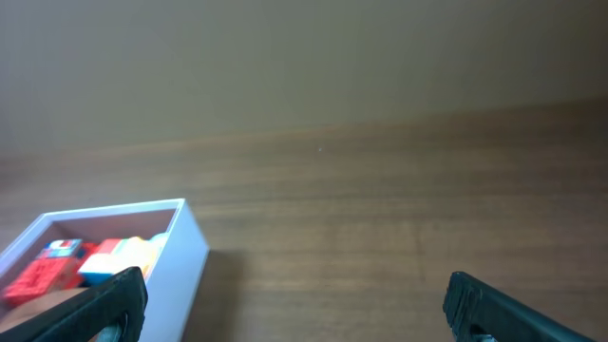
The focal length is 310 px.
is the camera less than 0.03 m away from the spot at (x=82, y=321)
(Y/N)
N
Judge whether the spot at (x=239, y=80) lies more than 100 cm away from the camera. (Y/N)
N
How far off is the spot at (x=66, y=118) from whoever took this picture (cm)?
I'd estimate 69.7 cm.
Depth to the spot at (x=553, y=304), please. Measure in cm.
29.0 cm from the camera.
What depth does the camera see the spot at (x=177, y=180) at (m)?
It's 0.557 m away.
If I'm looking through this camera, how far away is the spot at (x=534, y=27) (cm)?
That's 50.5 cm.
